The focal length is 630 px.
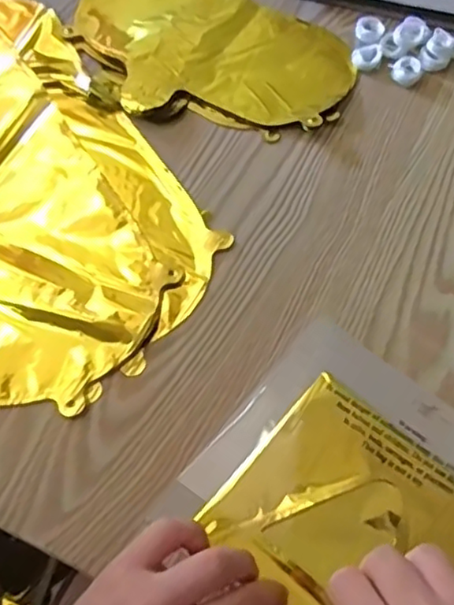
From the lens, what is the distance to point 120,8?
1.862 feet

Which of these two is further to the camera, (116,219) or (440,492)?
(116,219)

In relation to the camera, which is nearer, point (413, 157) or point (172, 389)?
point (172, 389)

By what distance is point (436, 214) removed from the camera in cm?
44.9

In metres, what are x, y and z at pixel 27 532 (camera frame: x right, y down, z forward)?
(-0.111, 0.130, 0.371)

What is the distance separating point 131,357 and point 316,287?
0.131 metres

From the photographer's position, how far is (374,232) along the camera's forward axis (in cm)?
44.6

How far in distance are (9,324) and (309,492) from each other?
0.729ft

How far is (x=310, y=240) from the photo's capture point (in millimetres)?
448

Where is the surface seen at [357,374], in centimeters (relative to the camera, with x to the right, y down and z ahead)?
(8.3, 4.6, 39.5)

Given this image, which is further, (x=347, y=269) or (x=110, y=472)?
(x=347, y=269)

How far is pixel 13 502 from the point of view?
1.243 ft

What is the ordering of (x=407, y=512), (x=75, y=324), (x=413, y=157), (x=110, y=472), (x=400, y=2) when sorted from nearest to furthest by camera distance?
1. (x=407, y=512)
2. (x=110, y=472)
3. (x=75, y=324)
4. (x=413, y=157)
5. (x=400, y=2)

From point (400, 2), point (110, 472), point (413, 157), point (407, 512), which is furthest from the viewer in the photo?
point (400, 2)

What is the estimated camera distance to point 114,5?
1.867 ft

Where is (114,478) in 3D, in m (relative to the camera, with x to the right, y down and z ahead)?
(-0.065, 0.103, 0.381)

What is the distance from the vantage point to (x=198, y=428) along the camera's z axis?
1.277 feet

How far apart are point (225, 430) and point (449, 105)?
0.321 meters

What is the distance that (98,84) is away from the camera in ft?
1.736

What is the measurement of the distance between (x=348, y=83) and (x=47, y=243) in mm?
274

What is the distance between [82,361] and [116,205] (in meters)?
0.123

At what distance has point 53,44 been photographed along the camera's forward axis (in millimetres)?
559

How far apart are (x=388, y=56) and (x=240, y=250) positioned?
0.225m
